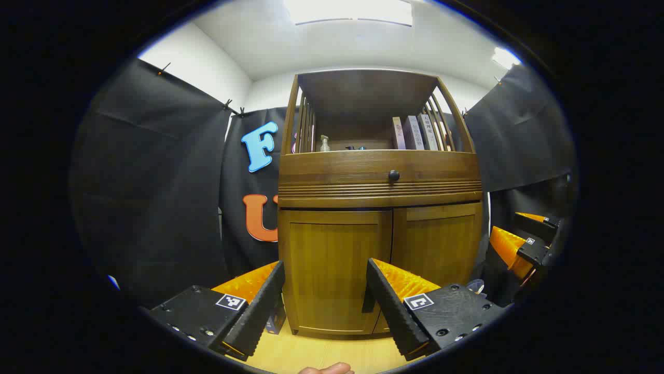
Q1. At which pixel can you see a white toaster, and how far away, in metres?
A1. I can't tell, because I don't see any white toaster.

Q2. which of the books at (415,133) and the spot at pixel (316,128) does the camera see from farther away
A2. The spot at pixel (316,128) sits farther back.

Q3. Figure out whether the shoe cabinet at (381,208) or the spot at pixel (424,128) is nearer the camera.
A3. That would be the shoe cabinet at (381,208).

